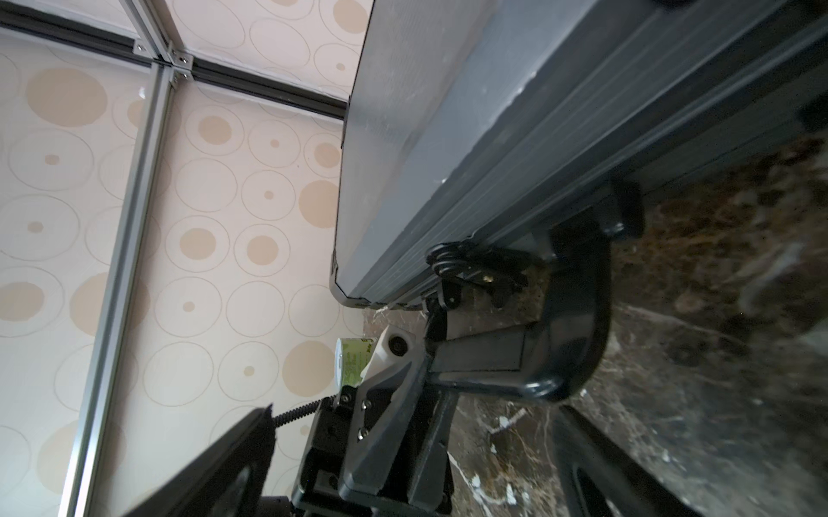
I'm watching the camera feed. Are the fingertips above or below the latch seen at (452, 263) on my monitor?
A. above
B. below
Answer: B.
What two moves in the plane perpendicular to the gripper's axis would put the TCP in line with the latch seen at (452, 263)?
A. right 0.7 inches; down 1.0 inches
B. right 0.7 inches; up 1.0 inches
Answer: B.
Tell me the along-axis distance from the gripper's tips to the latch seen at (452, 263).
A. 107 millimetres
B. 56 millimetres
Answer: B.
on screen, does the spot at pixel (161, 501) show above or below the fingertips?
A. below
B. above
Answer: A.
